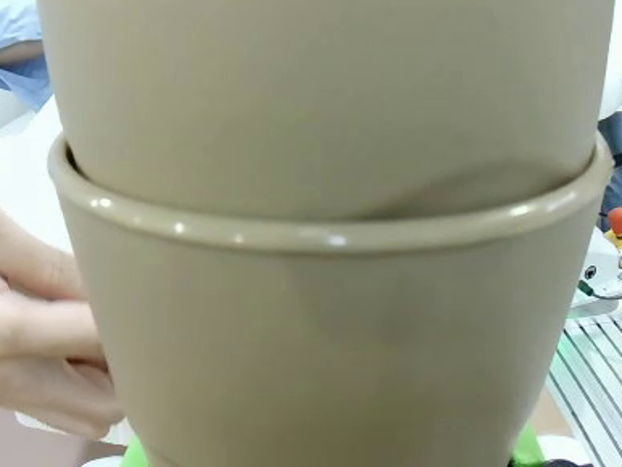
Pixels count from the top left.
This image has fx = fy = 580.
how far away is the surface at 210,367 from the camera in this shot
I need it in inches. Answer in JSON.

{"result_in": 2.8}

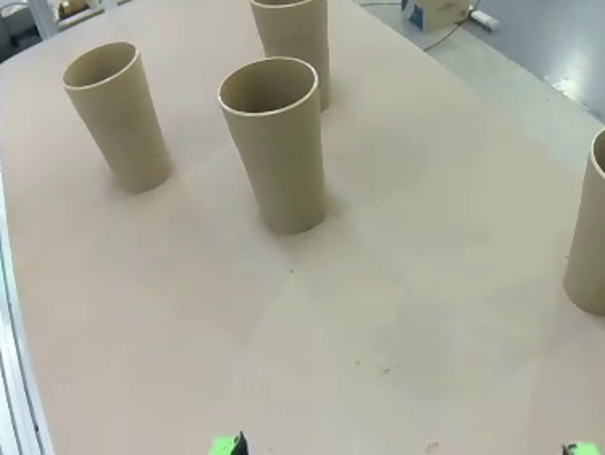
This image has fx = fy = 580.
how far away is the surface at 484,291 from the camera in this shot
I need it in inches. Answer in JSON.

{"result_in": 19.8}

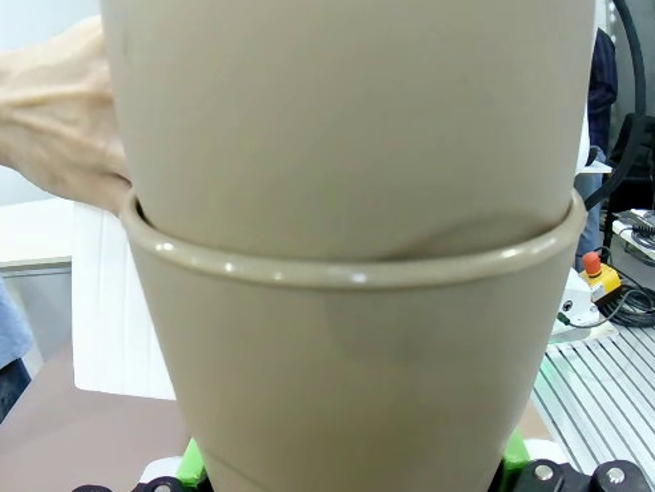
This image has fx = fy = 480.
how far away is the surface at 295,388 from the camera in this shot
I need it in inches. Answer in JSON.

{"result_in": 2.8}

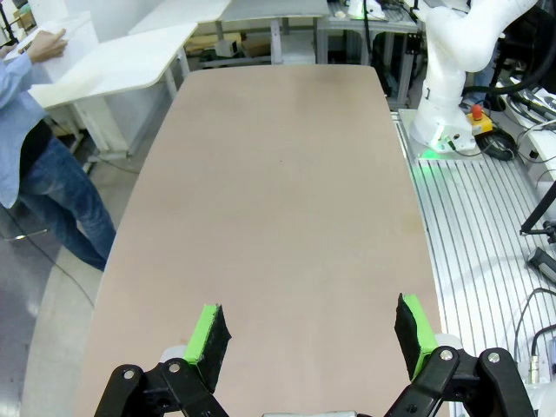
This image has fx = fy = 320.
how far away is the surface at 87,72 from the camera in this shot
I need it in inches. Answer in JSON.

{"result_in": 45.1}

